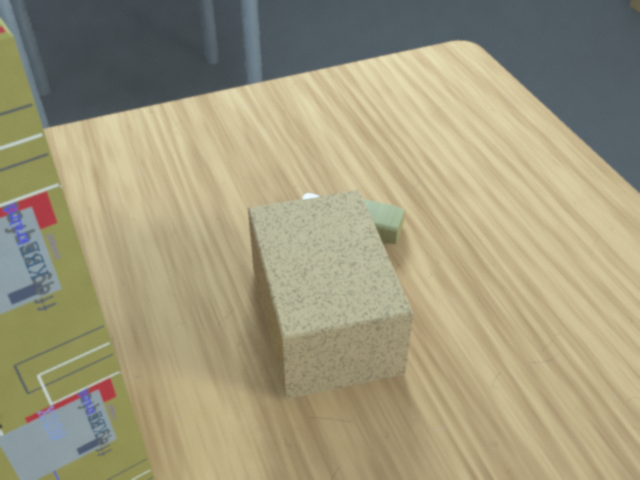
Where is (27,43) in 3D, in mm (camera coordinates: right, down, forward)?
(-604, -406, 1526)

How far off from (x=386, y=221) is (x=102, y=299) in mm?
138

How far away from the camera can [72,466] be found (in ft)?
0.676

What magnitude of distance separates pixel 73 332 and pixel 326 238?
0.149m

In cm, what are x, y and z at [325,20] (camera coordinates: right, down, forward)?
(1.4, -55.2, 185.6)

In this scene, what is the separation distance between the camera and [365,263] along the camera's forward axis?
299mm

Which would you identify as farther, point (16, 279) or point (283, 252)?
point (283, 252)

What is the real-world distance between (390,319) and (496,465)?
0.224 feet

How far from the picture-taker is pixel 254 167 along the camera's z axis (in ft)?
1.336

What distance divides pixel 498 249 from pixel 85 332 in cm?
23.4

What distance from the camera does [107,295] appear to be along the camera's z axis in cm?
34.0

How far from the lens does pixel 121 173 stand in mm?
403

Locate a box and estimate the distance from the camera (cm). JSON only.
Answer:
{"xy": [328, 293], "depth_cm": 28.7}

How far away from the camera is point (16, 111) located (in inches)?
5.27

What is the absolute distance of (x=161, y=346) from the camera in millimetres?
320

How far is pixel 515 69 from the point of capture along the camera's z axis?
169.2 cm

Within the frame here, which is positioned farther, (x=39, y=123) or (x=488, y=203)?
(x=488, y=203)

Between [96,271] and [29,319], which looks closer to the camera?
[29,319]
